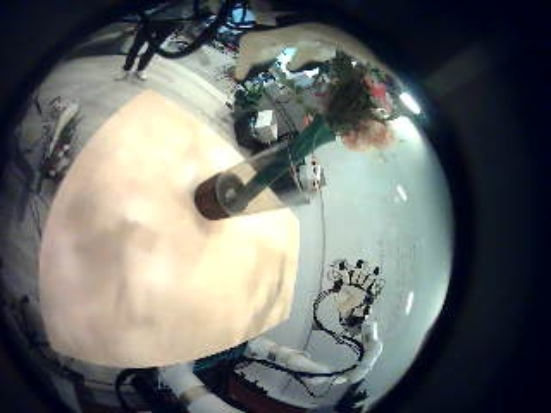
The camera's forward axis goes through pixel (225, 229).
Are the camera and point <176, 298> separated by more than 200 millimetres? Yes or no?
yes

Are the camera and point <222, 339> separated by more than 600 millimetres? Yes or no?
no

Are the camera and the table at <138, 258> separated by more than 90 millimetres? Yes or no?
yes

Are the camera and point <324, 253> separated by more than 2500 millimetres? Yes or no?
no

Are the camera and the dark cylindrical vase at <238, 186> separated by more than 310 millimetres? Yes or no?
no

